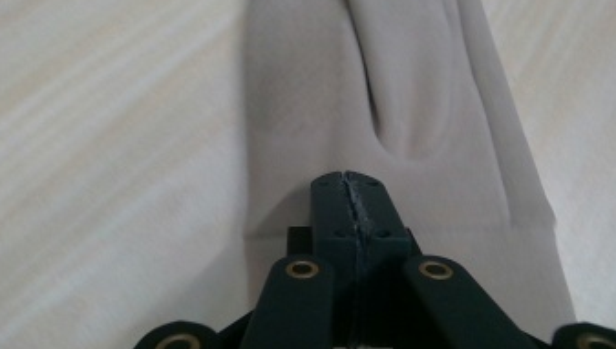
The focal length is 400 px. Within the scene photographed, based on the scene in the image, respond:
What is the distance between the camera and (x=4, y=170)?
4.62 inches

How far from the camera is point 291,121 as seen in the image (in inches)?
4.54

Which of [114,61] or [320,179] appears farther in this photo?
[114,61]

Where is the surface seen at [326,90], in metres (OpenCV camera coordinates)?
(0.006, -0.026, 0.122)

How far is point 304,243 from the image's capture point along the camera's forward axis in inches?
3.36

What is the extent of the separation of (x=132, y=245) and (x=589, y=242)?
0.14m

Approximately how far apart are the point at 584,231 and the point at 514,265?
0.146 ft

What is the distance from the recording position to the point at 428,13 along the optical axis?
0.469 feet

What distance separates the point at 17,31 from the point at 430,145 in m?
0.14

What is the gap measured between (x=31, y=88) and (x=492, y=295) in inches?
5.89

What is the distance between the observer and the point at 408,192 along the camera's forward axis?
108mm

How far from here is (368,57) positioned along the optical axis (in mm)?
130

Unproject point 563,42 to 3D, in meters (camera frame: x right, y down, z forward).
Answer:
(0.100, -0.051, 0.154)

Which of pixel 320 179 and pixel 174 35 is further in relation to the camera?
pixel 174 35

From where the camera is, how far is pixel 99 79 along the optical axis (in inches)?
5.16

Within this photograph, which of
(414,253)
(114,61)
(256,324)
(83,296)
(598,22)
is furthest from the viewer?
(598,22)

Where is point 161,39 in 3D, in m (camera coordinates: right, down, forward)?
(-0.051, -0.047, 0.139)

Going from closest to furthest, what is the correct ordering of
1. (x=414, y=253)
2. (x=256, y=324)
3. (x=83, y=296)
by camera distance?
1. (x=256, y=324)
2. (x=414, y=253)
3. (x=83, y=296)

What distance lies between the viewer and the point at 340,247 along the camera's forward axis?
3.02 inches

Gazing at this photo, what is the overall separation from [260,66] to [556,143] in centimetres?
10.6

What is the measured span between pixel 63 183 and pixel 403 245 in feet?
0.33

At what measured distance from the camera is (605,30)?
0.520ft

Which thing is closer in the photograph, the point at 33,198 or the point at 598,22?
the point at 33,198
